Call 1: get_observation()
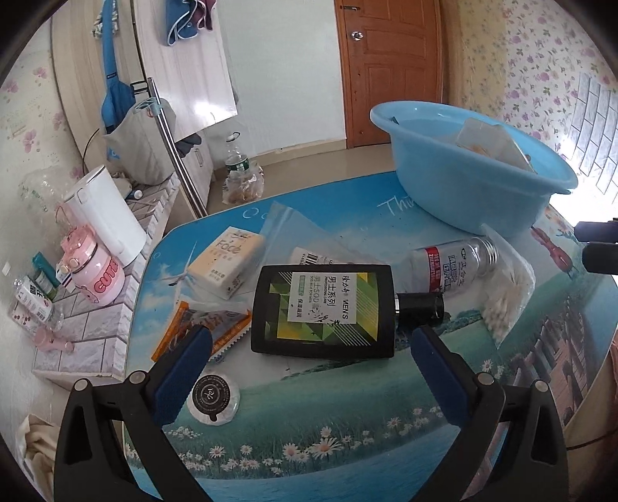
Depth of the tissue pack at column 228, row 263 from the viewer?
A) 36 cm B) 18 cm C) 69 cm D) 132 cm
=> B
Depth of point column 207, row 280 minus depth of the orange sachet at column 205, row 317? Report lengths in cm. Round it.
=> 3 cm.
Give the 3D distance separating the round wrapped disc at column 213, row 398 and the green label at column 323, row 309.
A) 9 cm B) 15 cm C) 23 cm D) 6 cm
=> A
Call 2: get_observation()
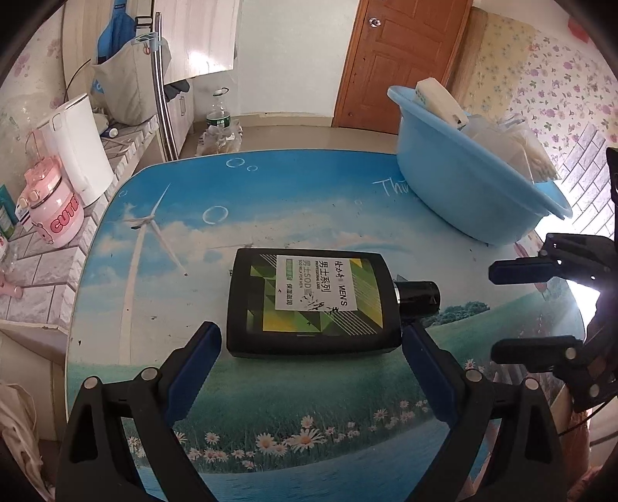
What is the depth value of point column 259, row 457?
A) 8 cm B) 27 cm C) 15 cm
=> A
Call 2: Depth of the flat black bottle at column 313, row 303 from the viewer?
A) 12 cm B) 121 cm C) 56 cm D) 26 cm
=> A
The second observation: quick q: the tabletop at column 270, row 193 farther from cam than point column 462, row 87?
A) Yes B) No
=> B
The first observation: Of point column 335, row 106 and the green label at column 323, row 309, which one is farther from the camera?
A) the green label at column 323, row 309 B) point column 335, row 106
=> B
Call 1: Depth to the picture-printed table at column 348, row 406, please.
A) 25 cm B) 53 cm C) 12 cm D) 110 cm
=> C
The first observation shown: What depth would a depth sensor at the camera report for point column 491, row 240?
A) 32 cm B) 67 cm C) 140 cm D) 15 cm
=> D
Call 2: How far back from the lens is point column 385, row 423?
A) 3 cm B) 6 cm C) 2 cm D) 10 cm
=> D
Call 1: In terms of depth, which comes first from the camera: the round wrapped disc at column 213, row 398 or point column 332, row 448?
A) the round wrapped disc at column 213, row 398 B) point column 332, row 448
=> B
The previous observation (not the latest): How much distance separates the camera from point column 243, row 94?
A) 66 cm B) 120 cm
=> B
